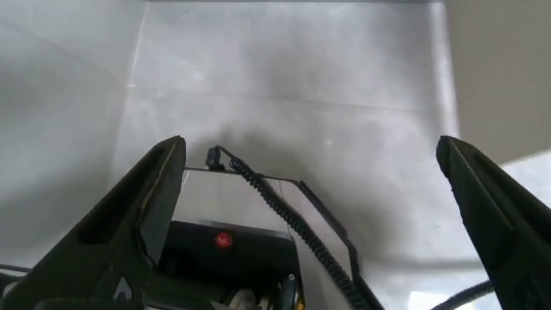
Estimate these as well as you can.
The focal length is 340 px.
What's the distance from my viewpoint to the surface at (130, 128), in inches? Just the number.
37.7
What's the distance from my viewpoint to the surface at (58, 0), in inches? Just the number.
29.9
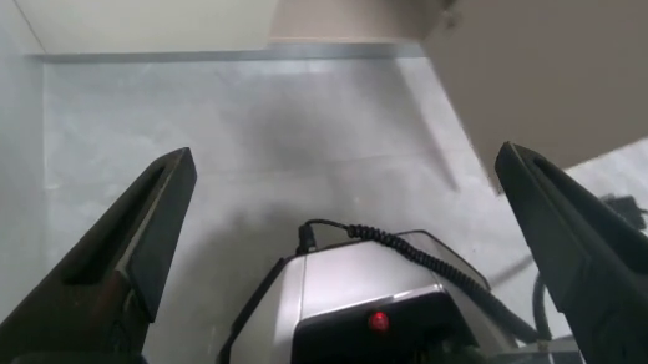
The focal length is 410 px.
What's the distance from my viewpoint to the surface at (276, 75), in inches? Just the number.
36.2
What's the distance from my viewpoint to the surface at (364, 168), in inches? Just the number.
36.4
